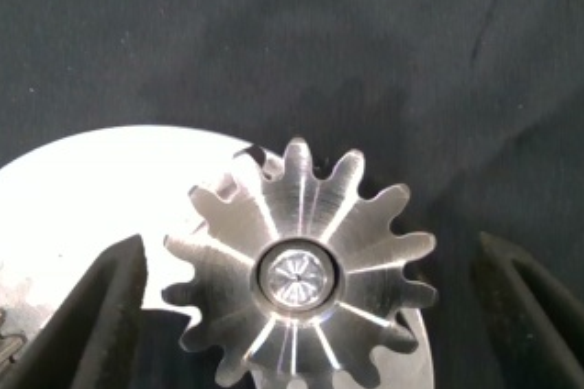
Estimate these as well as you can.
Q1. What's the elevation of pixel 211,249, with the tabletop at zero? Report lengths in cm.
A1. 3.1 cm

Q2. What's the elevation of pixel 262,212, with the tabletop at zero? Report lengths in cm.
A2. 3.1 cm

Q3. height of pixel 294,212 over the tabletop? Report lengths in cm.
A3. 3.1 cm

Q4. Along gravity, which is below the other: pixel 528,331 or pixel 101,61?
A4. Pixel 101,61

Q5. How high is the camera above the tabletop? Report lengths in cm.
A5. 14.3 cm

